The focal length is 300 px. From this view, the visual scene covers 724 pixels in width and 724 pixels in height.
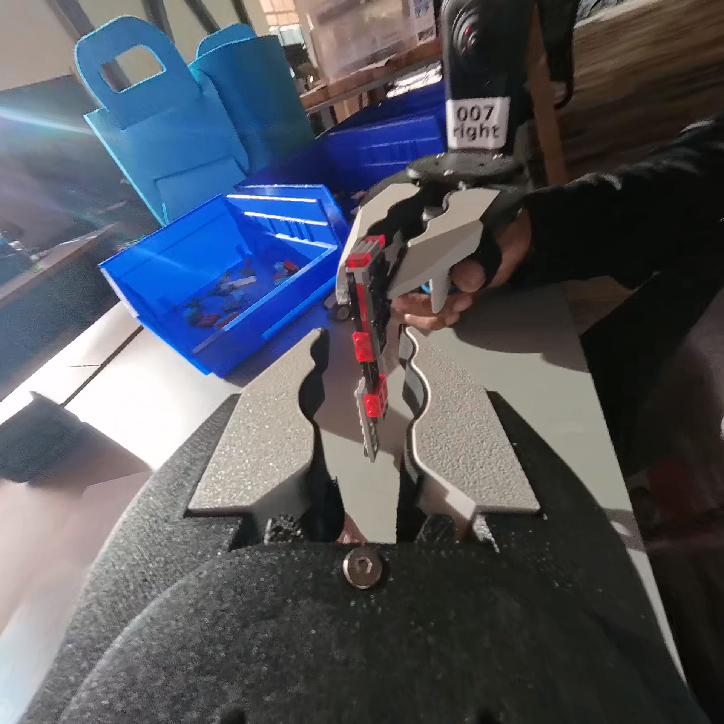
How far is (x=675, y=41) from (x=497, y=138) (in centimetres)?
527.9

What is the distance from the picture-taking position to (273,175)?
0.56 m

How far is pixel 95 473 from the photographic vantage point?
294 mm

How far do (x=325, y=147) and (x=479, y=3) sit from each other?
51.4 centimetres

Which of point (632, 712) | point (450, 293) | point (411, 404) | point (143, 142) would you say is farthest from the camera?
point (143, 142)

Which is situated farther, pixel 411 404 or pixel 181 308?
pixel 181 308

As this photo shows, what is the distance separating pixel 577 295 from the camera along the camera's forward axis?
1.30 m

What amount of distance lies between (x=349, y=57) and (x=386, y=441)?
1.76 m

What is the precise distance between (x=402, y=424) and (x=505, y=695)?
0.628 feet

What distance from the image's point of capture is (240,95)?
19.37 inches

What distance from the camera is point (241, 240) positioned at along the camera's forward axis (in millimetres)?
542

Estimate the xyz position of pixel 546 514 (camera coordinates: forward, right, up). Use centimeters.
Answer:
(6.2, 3.7, -3.1)

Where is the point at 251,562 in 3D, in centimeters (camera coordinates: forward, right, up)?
(5.1, -1.8, -3.4)

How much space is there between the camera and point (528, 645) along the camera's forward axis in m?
0.04

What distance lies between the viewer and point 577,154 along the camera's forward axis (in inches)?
87.55

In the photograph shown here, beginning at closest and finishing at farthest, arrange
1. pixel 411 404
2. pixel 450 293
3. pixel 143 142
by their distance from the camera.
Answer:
pixel 411 404, pixel 450 293, pixel 143 142

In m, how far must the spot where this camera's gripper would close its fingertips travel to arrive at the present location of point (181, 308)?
0.45

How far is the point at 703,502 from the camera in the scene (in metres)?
0.19

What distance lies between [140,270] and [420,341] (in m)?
0.52

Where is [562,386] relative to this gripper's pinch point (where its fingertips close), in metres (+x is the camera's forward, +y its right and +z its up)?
(0.058, 0.139, -0.033)

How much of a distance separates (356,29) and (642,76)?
3.28 meters

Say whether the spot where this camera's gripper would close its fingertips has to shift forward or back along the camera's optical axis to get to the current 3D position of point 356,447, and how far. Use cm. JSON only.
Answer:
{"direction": "forward", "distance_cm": 7.5}

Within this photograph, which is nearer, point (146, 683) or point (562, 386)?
point (146, 683)

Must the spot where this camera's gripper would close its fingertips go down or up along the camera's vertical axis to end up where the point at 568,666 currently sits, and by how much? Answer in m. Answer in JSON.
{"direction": "down", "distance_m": 0.057}

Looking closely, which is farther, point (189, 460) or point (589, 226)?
point (589, 226)

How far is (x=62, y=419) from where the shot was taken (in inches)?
12.74

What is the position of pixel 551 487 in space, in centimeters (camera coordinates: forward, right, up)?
(6.7, 4.2, -2.8)
